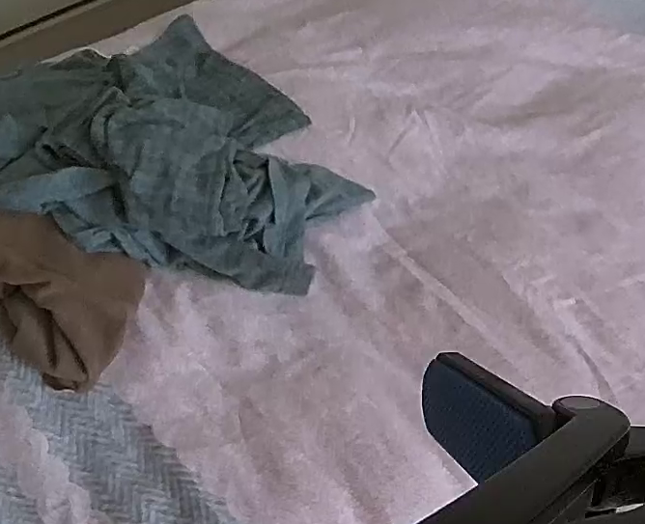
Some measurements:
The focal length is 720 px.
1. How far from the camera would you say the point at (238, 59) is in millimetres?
794 millimeters.
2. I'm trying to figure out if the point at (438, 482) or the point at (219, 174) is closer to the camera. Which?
The point at (438, 482).
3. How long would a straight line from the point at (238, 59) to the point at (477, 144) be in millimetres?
282 millimeters.
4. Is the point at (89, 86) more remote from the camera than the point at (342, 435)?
Yes.
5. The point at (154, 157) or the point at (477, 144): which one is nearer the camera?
The point at (154, 157).
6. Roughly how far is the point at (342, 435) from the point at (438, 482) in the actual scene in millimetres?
76 millimeters.
